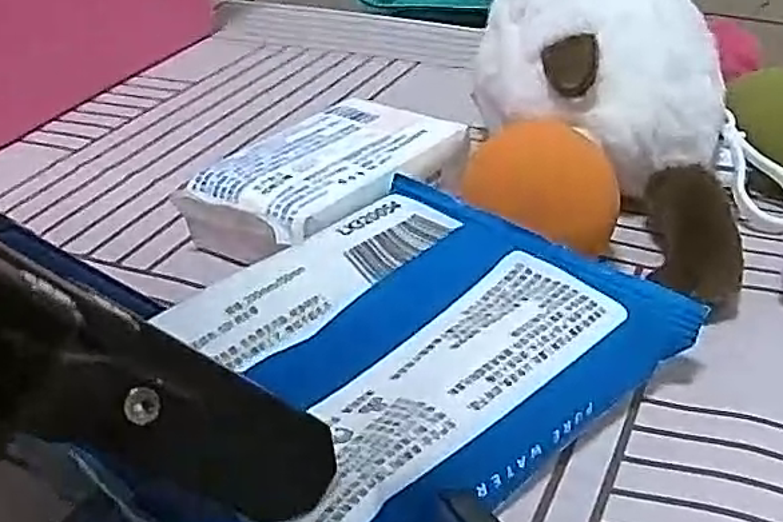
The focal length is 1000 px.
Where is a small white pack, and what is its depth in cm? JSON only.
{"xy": [283, 188], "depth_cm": 24.3}
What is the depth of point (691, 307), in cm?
18.7
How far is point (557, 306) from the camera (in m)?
0.184
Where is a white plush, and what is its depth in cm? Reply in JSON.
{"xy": [655, 104], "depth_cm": 24.8}
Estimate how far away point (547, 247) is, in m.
0.197
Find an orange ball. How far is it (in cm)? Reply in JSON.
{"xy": [543, 176], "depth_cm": 22.8}
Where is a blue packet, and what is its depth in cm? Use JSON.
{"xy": [454, 345], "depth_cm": 17.9}
